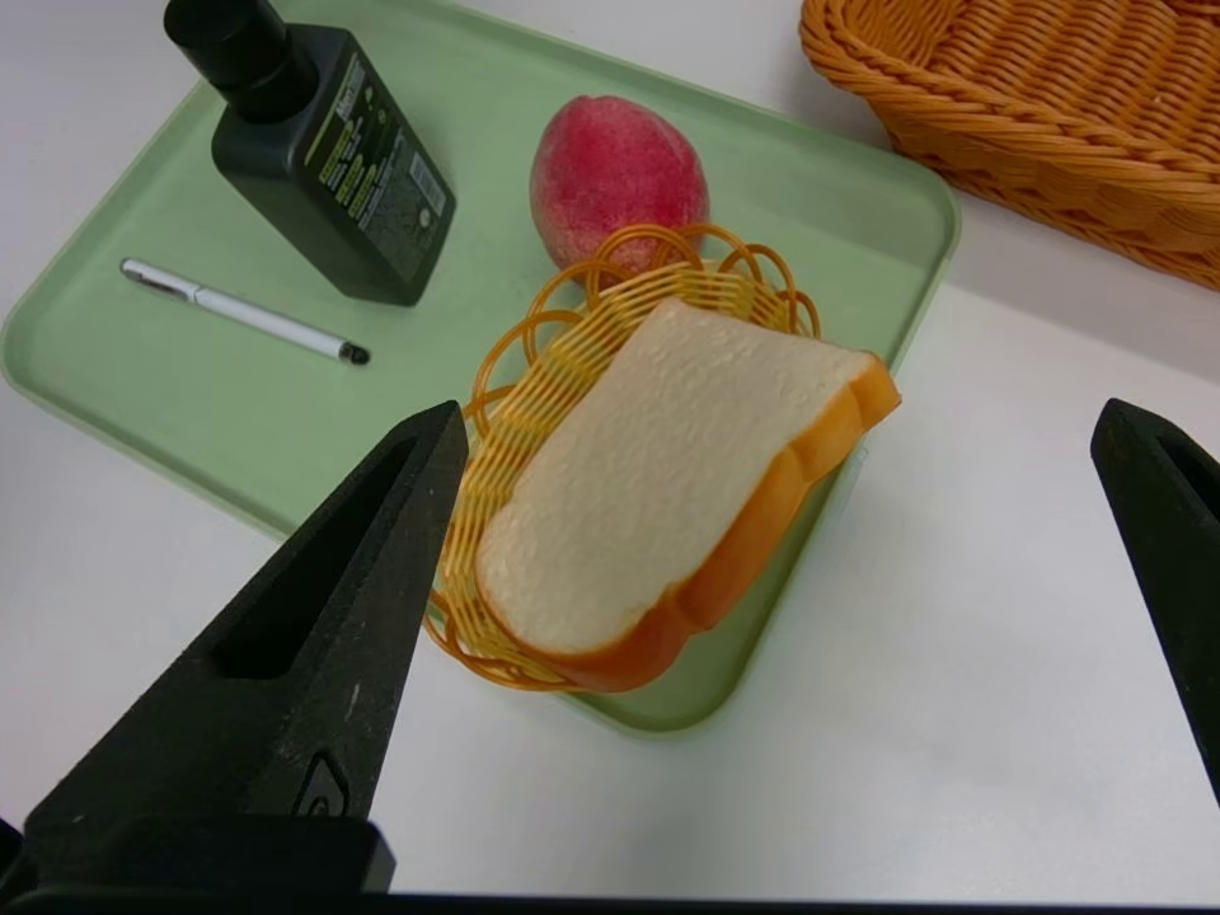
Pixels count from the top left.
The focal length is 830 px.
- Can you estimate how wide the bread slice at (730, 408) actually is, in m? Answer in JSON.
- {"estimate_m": 0.128}
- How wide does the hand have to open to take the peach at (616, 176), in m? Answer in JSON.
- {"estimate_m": 0.064}
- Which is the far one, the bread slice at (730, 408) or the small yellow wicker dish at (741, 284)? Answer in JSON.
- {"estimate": "small yellow wicker dish"}
